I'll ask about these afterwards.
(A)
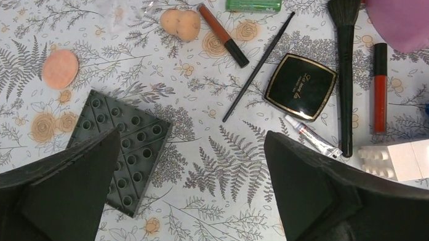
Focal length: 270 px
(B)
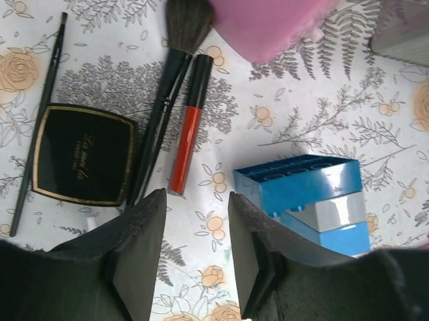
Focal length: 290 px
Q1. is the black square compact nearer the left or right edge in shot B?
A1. Left

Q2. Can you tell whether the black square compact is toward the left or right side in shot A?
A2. Right

